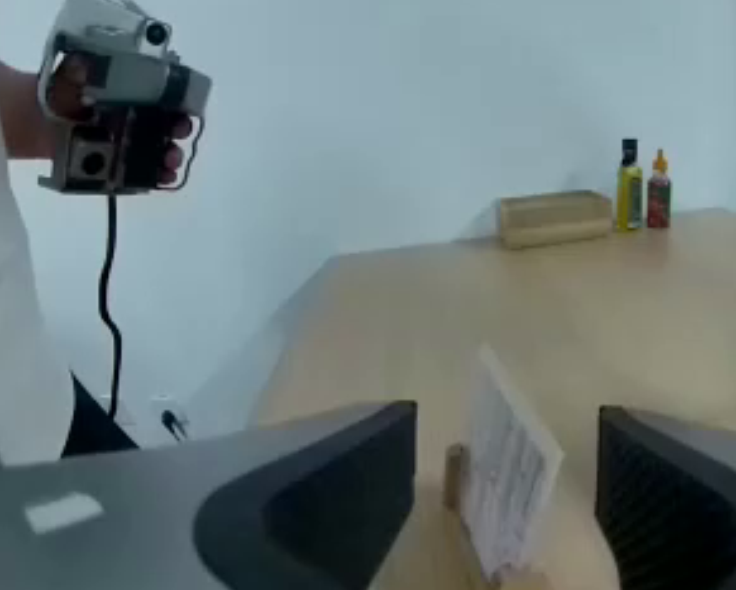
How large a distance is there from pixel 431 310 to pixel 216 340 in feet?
2.100

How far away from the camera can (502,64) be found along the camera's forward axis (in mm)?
655

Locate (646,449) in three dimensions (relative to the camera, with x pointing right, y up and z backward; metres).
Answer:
(0.061, -0.040, -0.073)

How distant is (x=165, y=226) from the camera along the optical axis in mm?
884

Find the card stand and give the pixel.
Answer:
[509, 502]

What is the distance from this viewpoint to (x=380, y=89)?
711 mm

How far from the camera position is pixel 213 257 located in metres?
0.900

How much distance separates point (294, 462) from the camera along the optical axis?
83 millimetres

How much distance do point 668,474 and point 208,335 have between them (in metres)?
1.031

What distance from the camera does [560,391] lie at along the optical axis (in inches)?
13.71

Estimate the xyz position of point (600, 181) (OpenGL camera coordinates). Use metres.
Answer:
(0.519, 0.253, -0.727)

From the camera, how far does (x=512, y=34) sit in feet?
2.052

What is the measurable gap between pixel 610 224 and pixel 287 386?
0.660m

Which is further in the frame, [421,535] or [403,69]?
[403,69]

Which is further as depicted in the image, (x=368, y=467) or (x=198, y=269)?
(x=198, y=269)

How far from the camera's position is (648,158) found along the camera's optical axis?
2.252 feet

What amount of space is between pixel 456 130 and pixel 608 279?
434mm

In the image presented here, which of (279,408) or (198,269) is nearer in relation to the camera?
(279,408)
